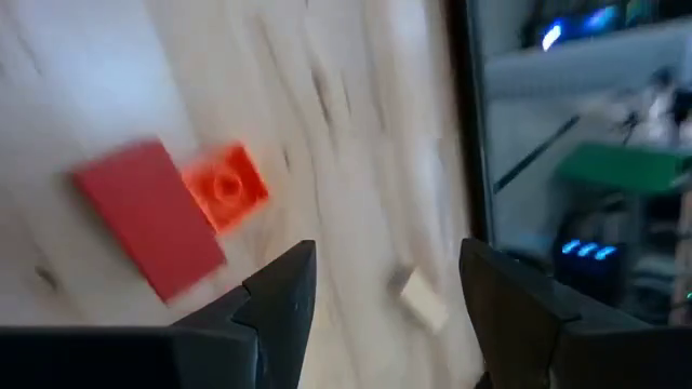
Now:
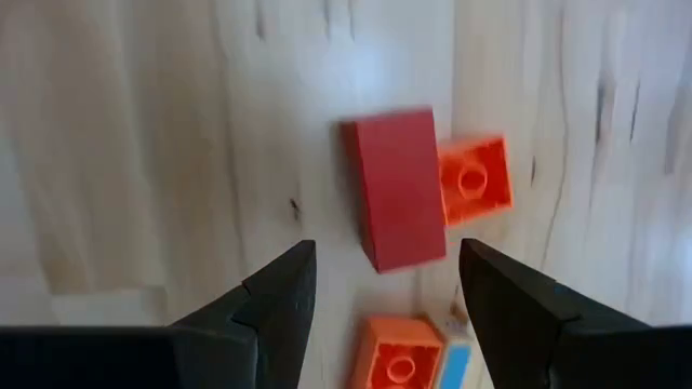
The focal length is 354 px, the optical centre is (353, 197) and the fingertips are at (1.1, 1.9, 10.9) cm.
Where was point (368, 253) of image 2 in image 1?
[153, 286]
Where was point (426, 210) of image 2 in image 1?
[192, 228]
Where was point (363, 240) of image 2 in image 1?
[143, 276]
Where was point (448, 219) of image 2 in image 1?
[218, 228]
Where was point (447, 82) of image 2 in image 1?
[175, 102]
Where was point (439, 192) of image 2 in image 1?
[199, 209]
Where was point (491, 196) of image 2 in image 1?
[252, 193]
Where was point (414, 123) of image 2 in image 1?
[147, 156]
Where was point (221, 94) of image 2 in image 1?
out of view
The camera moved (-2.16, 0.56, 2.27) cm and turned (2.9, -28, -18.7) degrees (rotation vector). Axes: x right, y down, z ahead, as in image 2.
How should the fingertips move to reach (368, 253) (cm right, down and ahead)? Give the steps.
Match in image 1: (153, 286)
Lens distortion: small
Corrected for the turn = (153, 286) rotated by (-2.9, 28, 18.7) degrees = (323, 257)
Shift in x = 323 - 368 = -45 px
Pixels from centre = 323 - 353 = -30 px
Depth = (focal length * move right - pixels from centre * move ahead) / shift = (354 * (-2.16) - (-30) * 2.27) / (-45) = (-764.64 - (-68.1)) / (-45) = -696.54 / (-45) = 15.5 cm
Right of the camera = (x - centre x) * depth / focal length = (368 - 353) * 15.5 / 354 = 0.7 cm
Down from the camera = (y - centre y) * depth / focal length = (253 - 197) * 15.5 / 354 = 2.5 cm
From the fingertips = (right, down, depth) - fingertips = (0.7, 2.5, 15.5) - (1.1, 1.9, 10.9) = (-0.4, 0.6, 4.6) cm
Between the fingers? no
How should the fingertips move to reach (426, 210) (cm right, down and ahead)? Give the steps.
Match in image 1: (192, 228)
Lens distortion: small
Corrected for the turn = (192, 228) rotated by (-2.9, 28, 18.7) degrees = (368, 221)
Shift in x = 368 - 426 = -58 px
Pixels from centre = 368 - 353 = 15 px
Depth = (focal length * move right - pixels from centre * move ahead) / shift = (354 * (-2.16) - 15 * 2.27) / (-58) = (-764.64 - 34.05) / (-58) = -798.69 / (-58) = 13.8 cm
Right of the camera = (x - centre x) * depth / focal length = (426 - 353) * 13.8 / 354 = 2.8 cm
Down from the camera = (y - centre y) * depth / focal length = (210 - 197) * 13.8 / 354 = 0.5 cm
From the fingertips = (right, down, depth) - fingertips = (2.8, 0.5, 13.8) - (1.1, 1.9, 10.9) = (1.7, -1.4, 2.9) cm
Between the fingers? no
